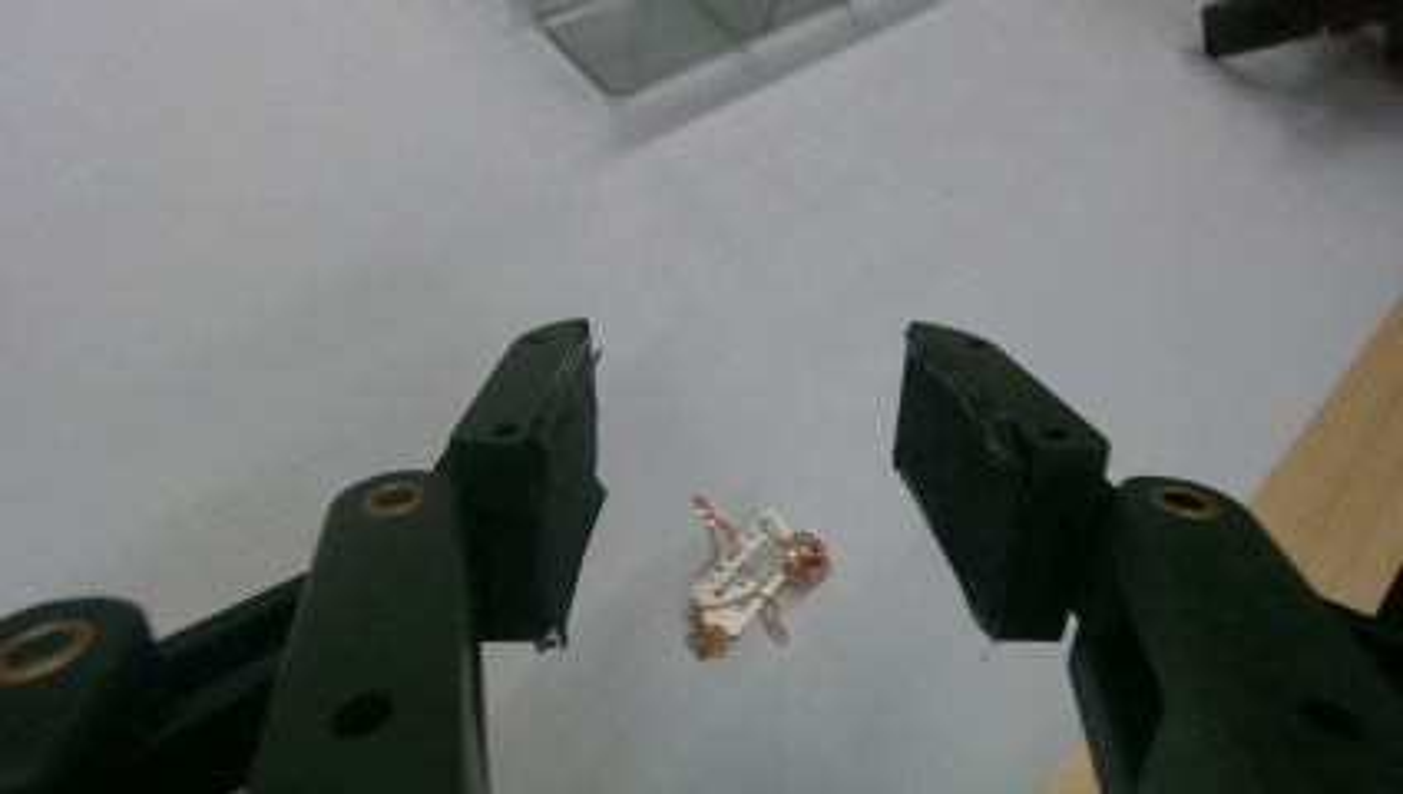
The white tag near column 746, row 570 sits 17.3cm from the camera.
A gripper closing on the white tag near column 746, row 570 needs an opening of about 1.6cm.
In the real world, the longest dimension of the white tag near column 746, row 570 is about 3.1cm.
